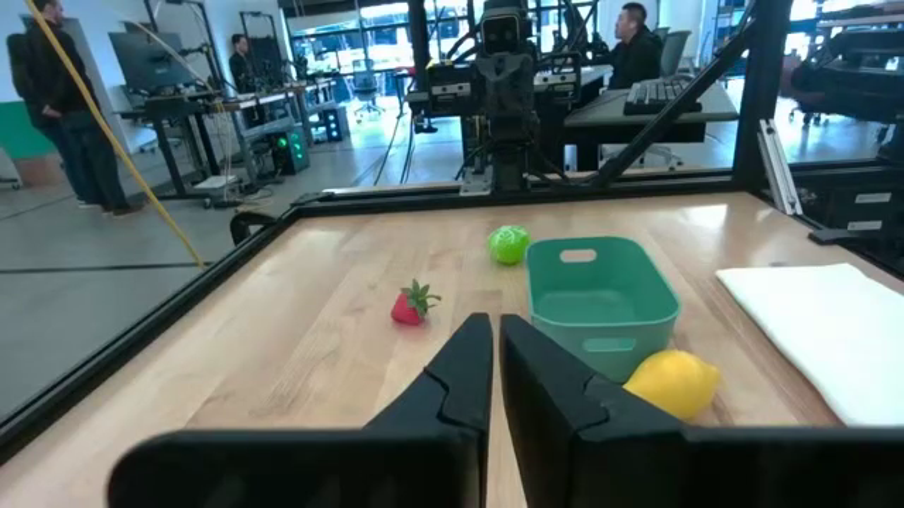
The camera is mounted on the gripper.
From the jaws, the yellow lemon is off to the right as seen in the photo.
The vertical direction in the image that takes the gripper toward the yellow lemon is down.
